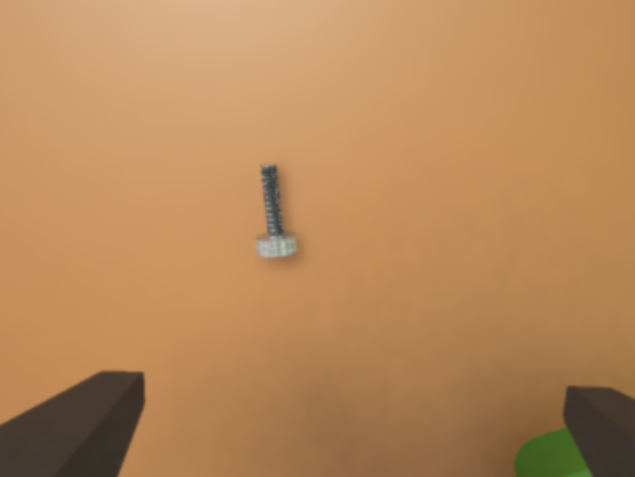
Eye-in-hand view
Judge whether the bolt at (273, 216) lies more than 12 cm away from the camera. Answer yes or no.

Yes.

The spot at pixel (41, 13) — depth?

Maybe 20 cm.

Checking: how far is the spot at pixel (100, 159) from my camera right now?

The spot at pixel (100, 159) sits about 21 cm away.

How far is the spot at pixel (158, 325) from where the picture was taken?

Depth: 23 cm.

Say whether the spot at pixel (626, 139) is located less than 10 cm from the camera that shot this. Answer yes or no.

No.

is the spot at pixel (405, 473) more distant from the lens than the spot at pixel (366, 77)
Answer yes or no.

Yes.

